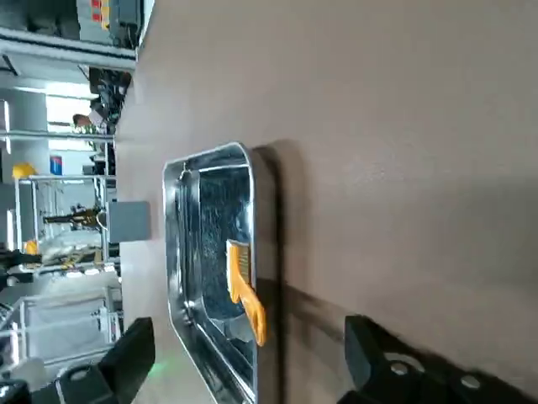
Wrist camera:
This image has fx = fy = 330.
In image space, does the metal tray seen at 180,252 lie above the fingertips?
yes
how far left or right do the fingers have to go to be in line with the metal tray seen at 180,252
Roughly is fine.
left 0.11 m
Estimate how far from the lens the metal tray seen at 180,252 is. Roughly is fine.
0.42 m
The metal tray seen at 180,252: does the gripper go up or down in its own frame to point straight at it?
down
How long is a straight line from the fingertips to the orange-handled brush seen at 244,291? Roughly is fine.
0.03 m
